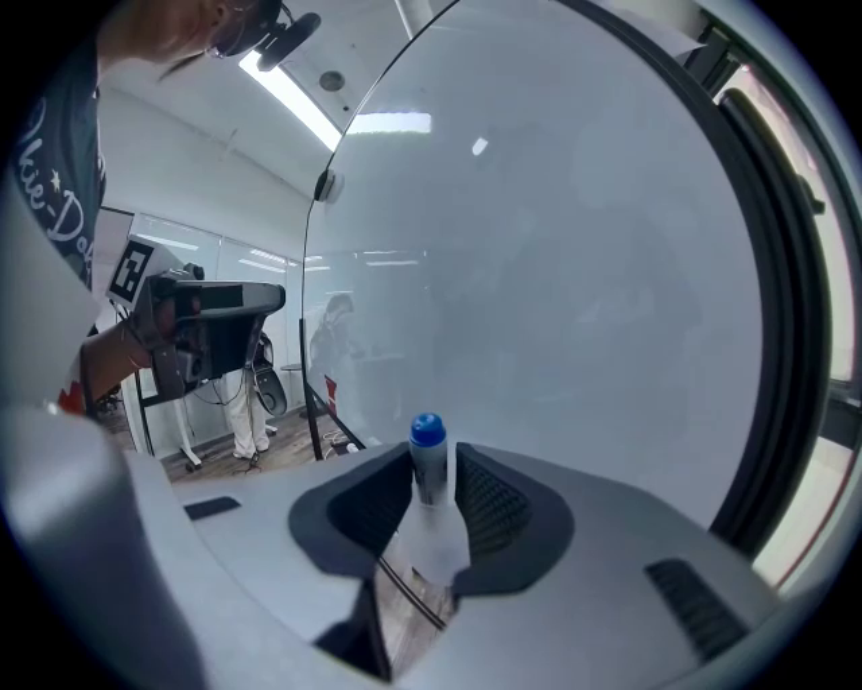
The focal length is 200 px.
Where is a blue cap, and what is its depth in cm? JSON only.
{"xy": [426, 430], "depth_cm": 9.2}
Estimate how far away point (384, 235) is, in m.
0.254
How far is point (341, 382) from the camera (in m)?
0.438
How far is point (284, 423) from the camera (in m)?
2.388
